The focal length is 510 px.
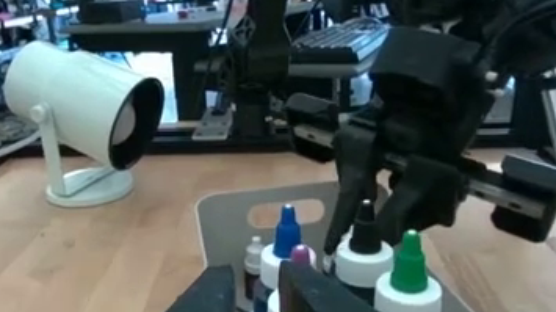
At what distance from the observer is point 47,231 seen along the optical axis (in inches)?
19.81

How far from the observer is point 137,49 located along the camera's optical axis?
1.23m

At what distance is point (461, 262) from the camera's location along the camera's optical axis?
1.468 feet

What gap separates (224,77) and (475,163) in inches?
17.93

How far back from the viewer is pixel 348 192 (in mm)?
339

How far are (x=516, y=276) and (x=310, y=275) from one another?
0.38 metres

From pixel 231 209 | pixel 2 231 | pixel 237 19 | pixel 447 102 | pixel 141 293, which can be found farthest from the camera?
pixel 237 19

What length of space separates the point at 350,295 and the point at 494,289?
1.193ft

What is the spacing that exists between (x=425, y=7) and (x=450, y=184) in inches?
4.90

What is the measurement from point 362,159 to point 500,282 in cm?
17.3

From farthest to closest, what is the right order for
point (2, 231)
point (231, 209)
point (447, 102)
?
1. point (2, 231)
2. point (231, 209)
3. point (447, 102)

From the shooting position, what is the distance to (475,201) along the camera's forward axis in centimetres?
56.9

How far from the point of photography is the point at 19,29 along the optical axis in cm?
441.7

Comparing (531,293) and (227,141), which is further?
(227,141)

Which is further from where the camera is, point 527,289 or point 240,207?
point 527,289

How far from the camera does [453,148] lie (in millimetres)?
331

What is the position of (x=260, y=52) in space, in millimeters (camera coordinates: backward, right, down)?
(-693, -26, -137)

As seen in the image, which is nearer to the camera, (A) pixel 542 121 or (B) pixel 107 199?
(B) pixel 107 199

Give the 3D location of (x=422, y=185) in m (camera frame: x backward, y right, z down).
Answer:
(-0.321, 0.085, 0.019)

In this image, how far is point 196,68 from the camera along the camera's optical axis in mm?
1151

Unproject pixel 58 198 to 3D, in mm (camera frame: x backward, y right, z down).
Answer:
(-558, -254, 49)

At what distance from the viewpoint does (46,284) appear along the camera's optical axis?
40.7cm

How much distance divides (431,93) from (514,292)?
0.19 meters
